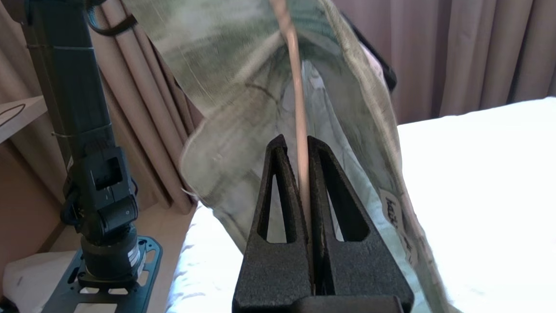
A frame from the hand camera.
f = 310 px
- Which sits in front relative to the camera, pixel [362, 0] or pixel [134, 281]?
A) pixel [362, 0]
B) pixel [134, 281]
- B
- Which sits in front relative to the camera, pixel [100, 156] or pixel [128, 106]?
A) pixel [100, 156]
B) pixel [128, 106]
- A
- Which sits in front relative to the camera, pixel [85, 259] or pixel [485, 298]?
A) pixel [485, 298]
B) pixel [85, 259]
- A
- Between pixel [85, 259] and pixel [362, 0], how far is it?
A) 927cm
B) 250cm
C) 130cm
D) 481cm
- C
- Give me the range from the camera to pixel [466, 61].
A) 461cm
B) 247cm
C) 133cm
- C
- How much is the distance from pixel [485, 298] to pixel [128, 106]?
A) 140cm
B) 90cm
- A
